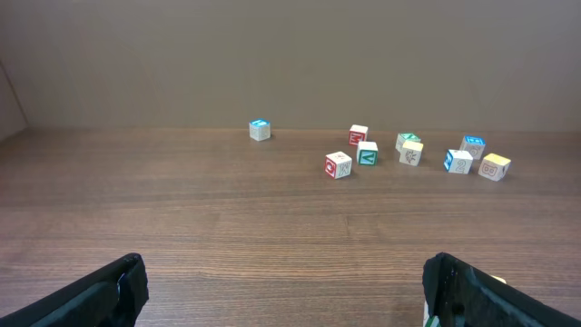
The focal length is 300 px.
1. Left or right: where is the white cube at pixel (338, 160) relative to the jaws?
right
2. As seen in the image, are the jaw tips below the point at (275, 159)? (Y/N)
Y
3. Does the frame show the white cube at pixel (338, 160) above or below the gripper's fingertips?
above
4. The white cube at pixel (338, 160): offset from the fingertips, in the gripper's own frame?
right: 2.8 in, down: 4.7 in and forward: 13.3 in
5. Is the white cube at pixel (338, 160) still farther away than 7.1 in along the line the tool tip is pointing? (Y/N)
Y
